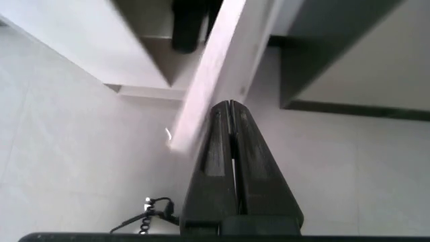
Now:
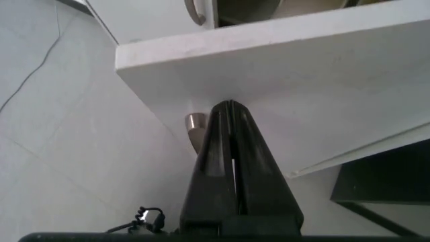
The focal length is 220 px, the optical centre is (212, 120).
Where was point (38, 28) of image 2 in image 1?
out of view
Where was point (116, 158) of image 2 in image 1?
[80, 151]
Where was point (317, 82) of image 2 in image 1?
out of view
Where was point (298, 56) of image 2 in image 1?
out of view
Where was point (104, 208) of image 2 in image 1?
[88, 198]
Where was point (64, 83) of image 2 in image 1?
out of view
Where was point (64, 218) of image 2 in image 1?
[54, 223]
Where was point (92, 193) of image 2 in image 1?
[71, 191]
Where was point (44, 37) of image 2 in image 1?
out of view
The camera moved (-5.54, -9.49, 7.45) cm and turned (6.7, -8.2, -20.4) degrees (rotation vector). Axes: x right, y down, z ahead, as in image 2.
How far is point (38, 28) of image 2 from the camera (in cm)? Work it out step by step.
In image 1: out of view, so can't triangulate
Depth by eye ≈ 116.8 cm
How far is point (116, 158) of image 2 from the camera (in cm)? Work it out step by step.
In image 1: (80, 151)
Lens distortion: small
Corrected for the turn = (80, 151) rotated by (-6.7, 8.2, 20.4) degrees = (111, 134)
Parallax in y = 134 - 158 = -24 px
Pixels from centre = 134 - 120 = 14 px
Depth = (focal length · move down - pixels from centre · move ahead) / parallax = (220 · (-9.49) - 14 · 7.45) / (-24) = (-2087.8 - 104.3) / (-24) = -2192.1 / (-24) = 91.3 cm
